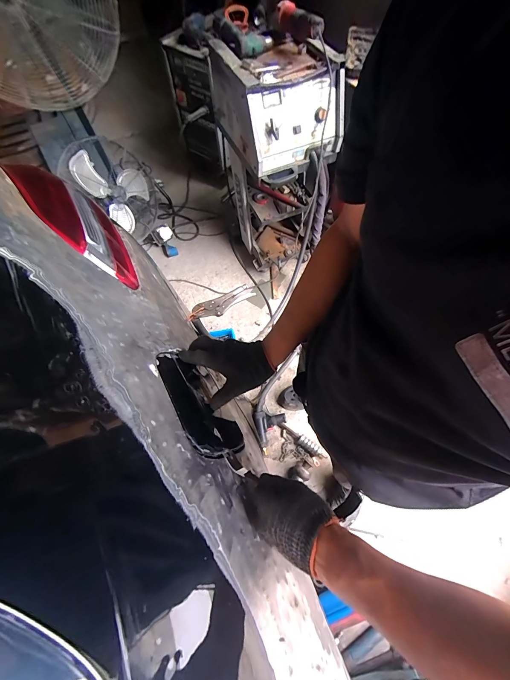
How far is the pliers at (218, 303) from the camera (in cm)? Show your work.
Edge pixels: (188, 318), (257, 290)
Physical span parallel to the image plane ≈ 20.4 cm
Apparent span = √((257 - 188)² + (318 - 290)²) = 74 px
Focal length ≈ 280 px
Depth = focal length · physical span / apparent span = 280 · 20.4 / 74 = 77.2 cm
